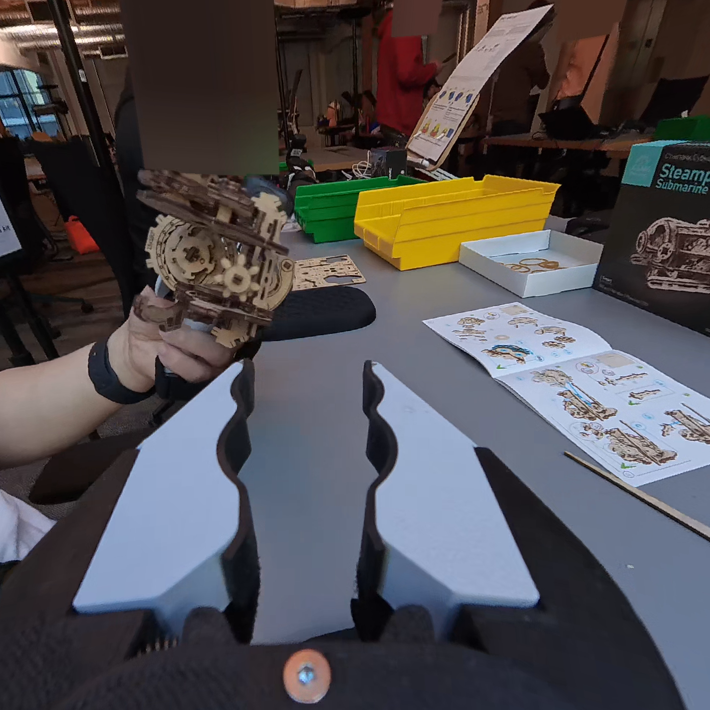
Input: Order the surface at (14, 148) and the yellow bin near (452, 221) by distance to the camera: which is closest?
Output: The yellow bin near (452, 221).
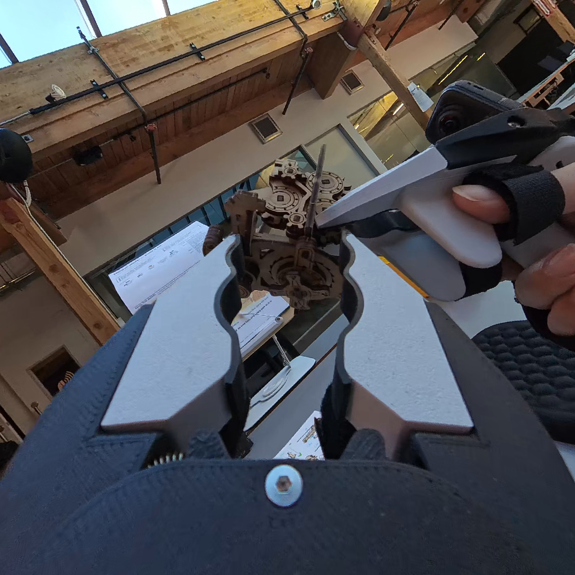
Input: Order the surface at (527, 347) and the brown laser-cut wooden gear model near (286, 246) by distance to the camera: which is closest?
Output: The brown laser-cut wooden gear model near (286, 246).
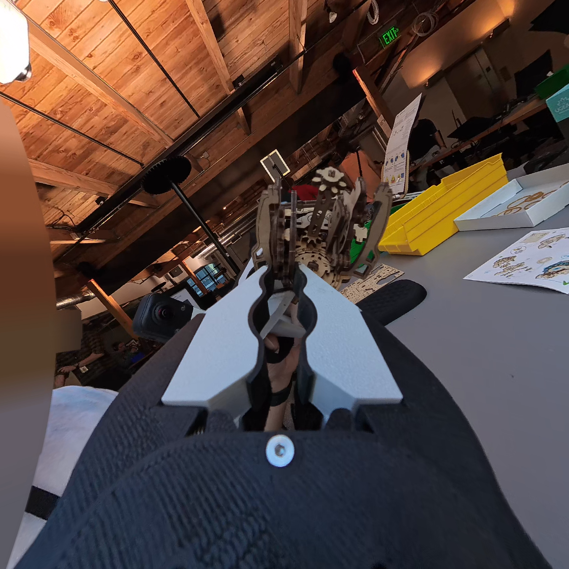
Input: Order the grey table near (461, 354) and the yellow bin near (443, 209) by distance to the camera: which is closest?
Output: The grey table.
